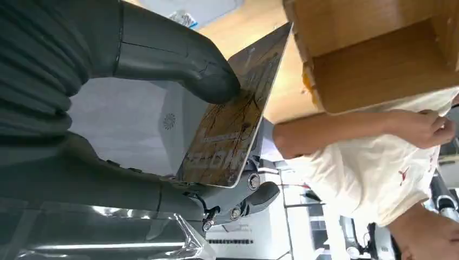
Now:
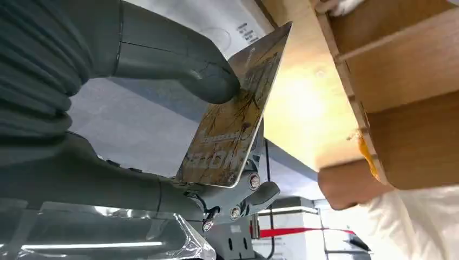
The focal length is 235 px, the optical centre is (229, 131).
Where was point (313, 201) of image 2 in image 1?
[274, 163]
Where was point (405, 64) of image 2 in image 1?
[339, 13]
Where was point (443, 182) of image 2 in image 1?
[359, 105]
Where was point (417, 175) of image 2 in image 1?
[343, 101]
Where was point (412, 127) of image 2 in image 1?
[343, 66]
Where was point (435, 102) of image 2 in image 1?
[360, 47]
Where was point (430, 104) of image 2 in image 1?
[357, 48]
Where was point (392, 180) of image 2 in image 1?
[327, 107]
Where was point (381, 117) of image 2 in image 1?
[322, 60]
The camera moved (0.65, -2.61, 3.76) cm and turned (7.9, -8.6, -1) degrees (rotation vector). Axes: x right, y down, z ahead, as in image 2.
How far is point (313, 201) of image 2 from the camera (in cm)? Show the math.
Match in image 1: (274, 163)
Lens distortion: small
With the camera's turn undone = (274, 163) rotated by (-7.9, 8.6, 1) degrees = (313, 200)
Parallax in y = 200 - 201 = -1 px, too small to triangulate
Depth ≈ 532.3 cm
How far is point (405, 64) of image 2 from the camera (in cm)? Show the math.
Match in image 1: (339, 13)
Lens distortion: small
With the camera's turn undone = (339, 13) rotated by (-7.9, 8.6, 1) degrees = (379, 45)
Parallax in x = 379 - 405 = -26 px
Pixels from centre = 379 - 229 = 150 px
Depth = (focal length × move right - pixels from centre × move ahead) / parallax = (235 × 0.65 - 150 × 3.76) / (-26) = (152.75 - 564) / (-26) = -411.25 / (-26) = 15.8 cm
